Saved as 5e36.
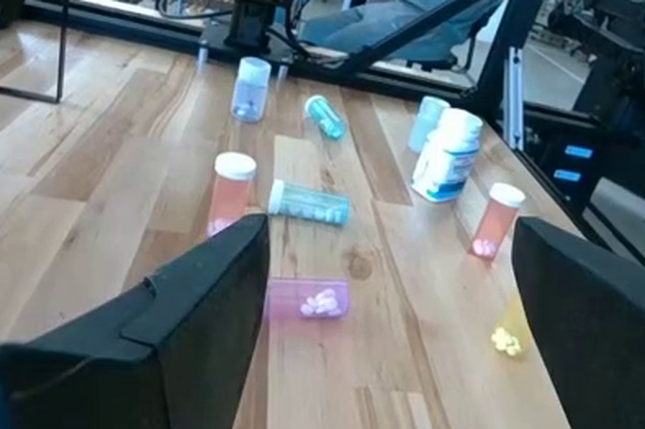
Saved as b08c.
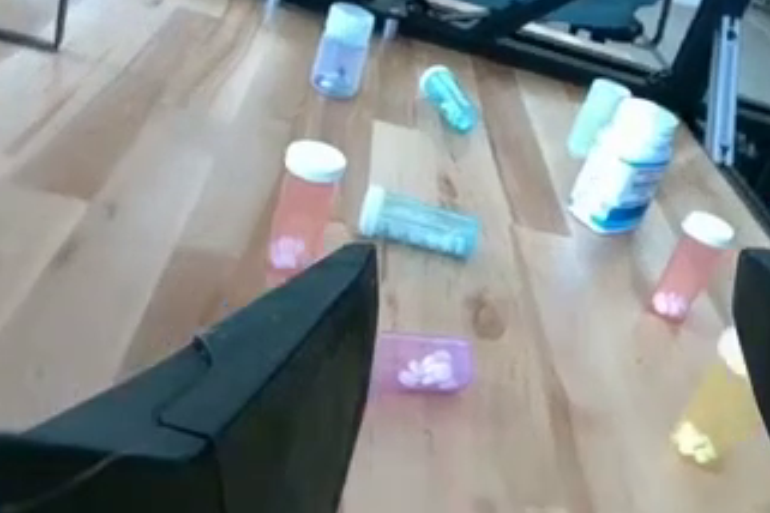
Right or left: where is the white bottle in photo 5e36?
Right.
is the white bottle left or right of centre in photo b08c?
Right.
